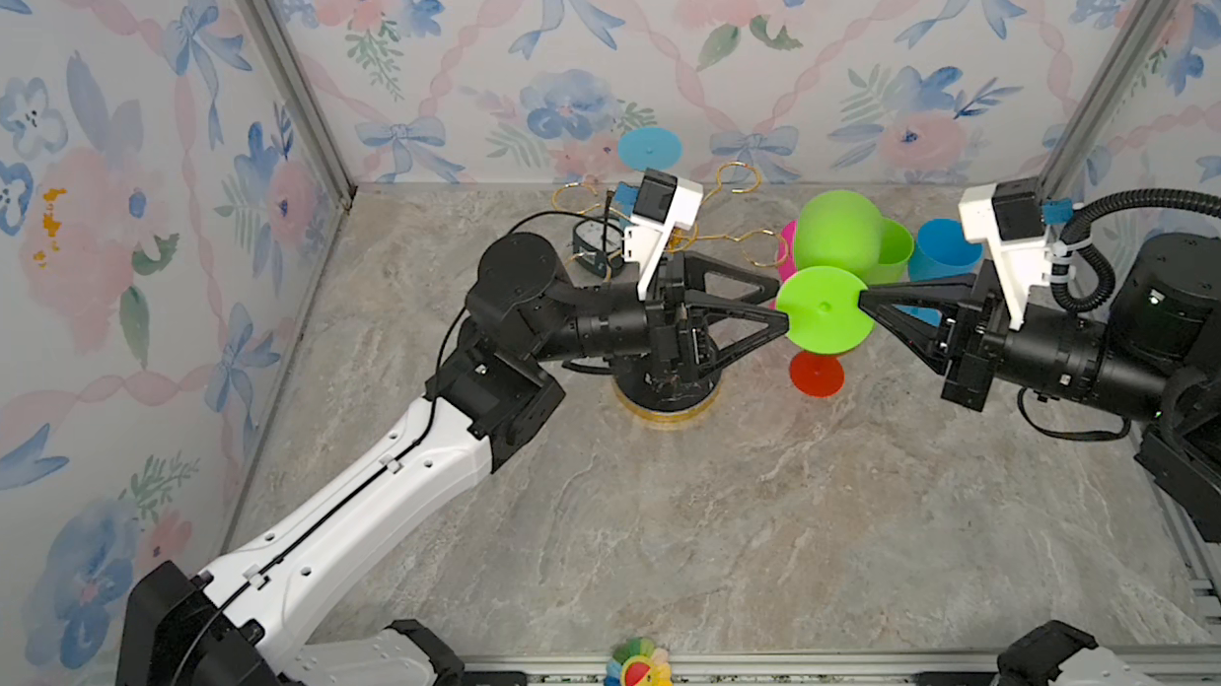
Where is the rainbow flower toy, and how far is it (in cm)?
(638, 680), 76.6 cm
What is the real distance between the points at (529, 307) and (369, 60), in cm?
75.2
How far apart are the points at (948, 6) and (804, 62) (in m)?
0.21
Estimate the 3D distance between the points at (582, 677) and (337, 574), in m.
0.45
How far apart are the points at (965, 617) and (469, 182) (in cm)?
96.2
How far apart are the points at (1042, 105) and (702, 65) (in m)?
0.54
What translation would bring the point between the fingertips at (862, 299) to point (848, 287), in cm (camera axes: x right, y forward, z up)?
-1.1, -0.3, 0.9
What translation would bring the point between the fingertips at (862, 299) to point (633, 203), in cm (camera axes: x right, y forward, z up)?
-17.1, -1.3, 7.1
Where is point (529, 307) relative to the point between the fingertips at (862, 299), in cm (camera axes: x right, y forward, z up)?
-23.9, -6.4, -0.2
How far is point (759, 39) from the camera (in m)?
1.06
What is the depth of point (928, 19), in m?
1.04
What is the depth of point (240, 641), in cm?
39.9
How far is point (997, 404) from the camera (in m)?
0.99
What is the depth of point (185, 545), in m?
0.87
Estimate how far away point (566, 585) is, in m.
0.84
